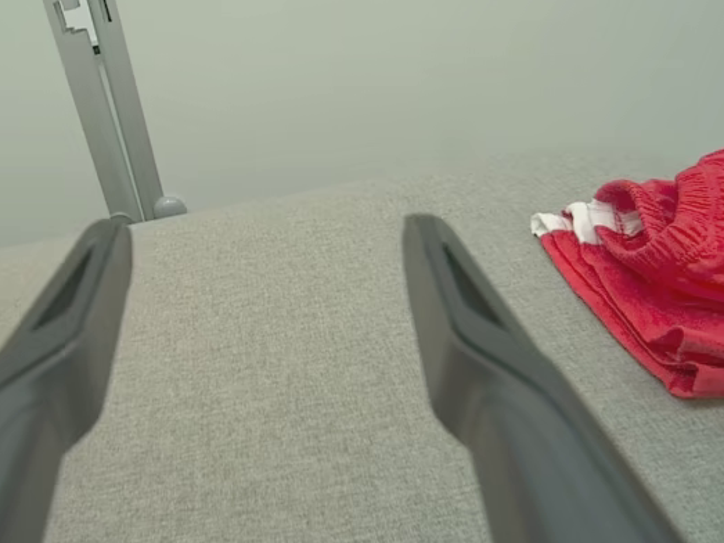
The camera is separated from the spot at [661, 35] by 85.9 cm.
From the viewpoint of this photo, the spot at [436, 193] is 49.3 cm away.
By my estimate, the spot at [385, 517] is 27.0 cm from the camera.
The spot at [82, 126] has a depth from the camera of 75.6 cm.
